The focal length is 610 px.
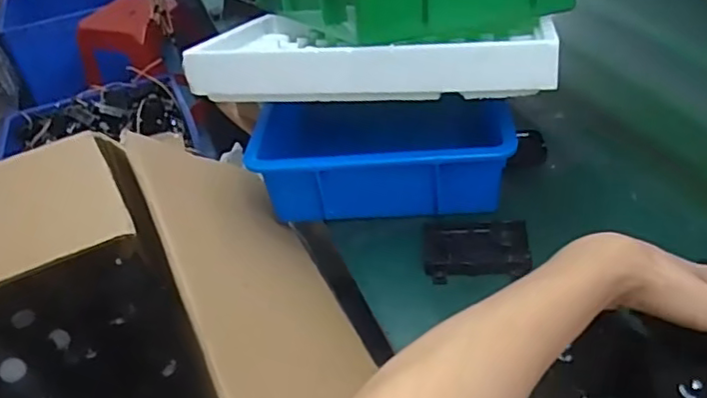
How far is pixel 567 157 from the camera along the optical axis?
723 mm

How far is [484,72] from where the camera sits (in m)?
0.550

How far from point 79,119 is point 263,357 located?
4.368 feet

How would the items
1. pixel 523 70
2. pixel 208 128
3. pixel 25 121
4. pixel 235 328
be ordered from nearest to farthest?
pixel 235 328 → pixel 523 70 → pixel 25 121 → pixel 208 128

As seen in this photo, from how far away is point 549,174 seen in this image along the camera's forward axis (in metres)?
0.699

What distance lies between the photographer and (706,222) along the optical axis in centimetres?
60.1

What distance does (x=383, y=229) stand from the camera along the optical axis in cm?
66.1

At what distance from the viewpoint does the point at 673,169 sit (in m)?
0.694

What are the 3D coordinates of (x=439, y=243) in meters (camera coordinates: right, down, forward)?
(0.088, 0.045, 0.626)

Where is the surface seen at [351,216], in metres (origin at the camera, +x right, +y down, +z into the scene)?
(-0.003, 0.019, 0.663)

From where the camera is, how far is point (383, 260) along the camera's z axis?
630mm

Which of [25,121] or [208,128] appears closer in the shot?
[25,121]

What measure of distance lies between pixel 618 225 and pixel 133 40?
187.0cm

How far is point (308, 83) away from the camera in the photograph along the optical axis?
582mm

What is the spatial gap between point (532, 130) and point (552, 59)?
247 mm

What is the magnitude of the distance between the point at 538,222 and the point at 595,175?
0.113 metres

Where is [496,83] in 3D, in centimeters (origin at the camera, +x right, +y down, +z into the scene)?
(12.9, -10.4, 55.1)

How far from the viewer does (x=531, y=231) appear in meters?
0.619

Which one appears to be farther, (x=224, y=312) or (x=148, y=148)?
(x=148, y=148)

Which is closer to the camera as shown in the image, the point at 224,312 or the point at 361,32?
the point at 224,312

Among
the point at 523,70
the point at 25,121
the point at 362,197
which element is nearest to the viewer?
the point at 523,70

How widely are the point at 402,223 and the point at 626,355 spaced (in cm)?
25.7

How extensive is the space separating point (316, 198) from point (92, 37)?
1.779m
